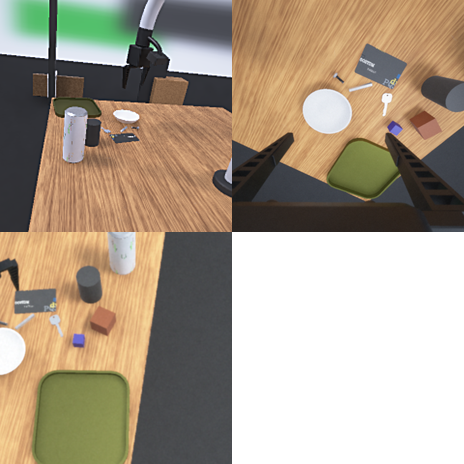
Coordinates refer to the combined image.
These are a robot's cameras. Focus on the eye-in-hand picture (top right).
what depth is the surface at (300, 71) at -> About 230 millimetres.
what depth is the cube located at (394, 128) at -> About 261 millimetres.
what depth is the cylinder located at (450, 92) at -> About 176 millimetres.
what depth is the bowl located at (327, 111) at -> About 263 millimetres.
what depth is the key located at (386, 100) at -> About 252 millimetres.
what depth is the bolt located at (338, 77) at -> About 227 millimetres.
